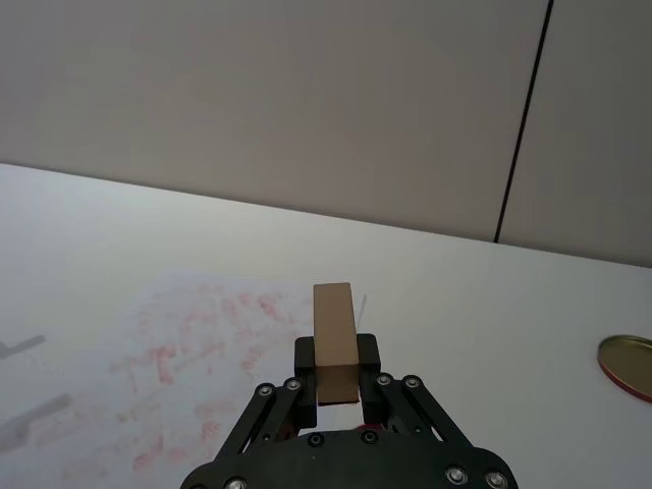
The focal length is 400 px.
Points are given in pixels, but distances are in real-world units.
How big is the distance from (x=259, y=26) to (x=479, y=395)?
41.9 centimetres

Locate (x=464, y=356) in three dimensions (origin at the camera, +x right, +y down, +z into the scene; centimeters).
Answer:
(11.1, 8.9, 31.8)

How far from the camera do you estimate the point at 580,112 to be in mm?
376

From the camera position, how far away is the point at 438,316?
14.10 inches

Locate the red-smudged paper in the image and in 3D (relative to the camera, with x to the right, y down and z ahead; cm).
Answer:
[199, 341], at (-10.4, 8.1, 33.2)

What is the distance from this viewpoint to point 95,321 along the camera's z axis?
1.156 ft

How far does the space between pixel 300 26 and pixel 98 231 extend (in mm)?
338

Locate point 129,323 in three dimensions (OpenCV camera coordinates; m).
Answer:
(-0.171, 0.069, 0.350)

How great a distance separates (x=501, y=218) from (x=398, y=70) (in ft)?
0.66

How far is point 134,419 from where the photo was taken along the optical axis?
0.27m

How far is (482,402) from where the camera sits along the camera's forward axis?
0.28m

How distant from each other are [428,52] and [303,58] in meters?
0.13

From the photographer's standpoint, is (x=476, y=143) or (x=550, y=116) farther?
(x=476, y=143)

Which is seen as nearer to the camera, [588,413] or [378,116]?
[588,413]

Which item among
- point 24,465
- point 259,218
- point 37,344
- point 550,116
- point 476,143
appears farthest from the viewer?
point 259,218

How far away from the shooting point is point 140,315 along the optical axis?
0.36 m

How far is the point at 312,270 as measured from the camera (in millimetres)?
420

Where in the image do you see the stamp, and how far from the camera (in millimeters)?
(335, 324), 169 millimeters

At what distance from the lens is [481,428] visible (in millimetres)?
264
